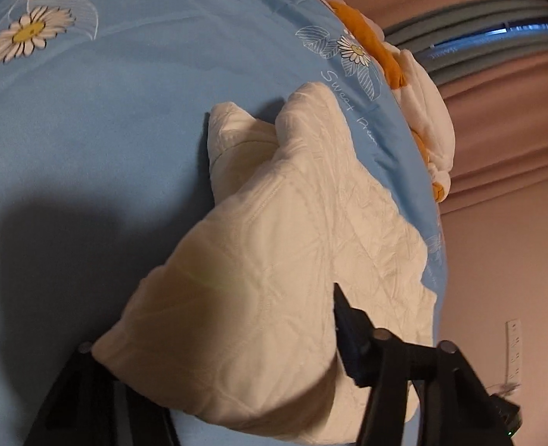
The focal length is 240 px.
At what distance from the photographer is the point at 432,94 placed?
1.652 feet

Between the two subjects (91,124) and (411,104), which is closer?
(91,124)

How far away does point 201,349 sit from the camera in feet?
0.183

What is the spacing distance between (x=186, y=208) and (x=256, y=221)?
0.199 feet

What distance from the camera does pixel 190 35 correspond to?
0.493 feet

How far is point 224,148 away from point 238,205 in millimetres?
67

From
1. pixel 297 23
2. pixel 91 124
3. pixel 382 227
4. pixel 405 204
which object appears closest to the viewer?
pixel 91 124

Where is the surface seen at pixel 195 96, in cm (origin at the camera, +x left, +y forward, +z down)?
(5.4, 14.1, -8.7)

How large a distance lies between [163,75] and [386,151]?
426mm

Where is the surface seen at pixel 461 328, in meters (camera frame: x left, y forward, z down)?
(-1.010, 0.883, 0.556)

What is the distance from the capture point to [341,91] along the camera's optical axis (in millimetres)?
366

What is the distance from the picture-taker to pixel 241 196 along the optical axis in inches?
3.17

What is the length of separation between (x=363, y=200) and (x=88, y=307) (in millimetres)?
229

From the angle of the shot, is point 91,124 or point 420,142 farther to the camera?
point 420,142

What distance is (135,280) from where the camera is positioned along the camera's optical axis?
8.9cm

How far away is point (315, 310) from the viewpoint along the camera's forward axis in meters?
0.079

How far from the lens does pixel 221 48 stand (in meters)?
0.177

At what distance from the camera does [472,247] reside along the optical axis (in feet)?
3.656

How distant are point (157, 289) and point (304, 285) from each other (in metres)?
0.047

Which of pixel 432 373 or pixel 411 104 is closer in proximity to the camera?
pixel 432 373

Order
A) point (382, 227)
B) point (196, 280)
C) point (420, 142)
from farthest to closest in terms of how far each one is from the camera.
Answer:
point (420, 142)
point (382, 227)
point (196, 280)

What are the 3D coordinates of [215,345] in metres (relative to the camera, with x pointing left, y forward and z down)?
(0.016, 0.057, 0.033)

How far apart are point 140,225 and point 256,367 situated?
0.080 m
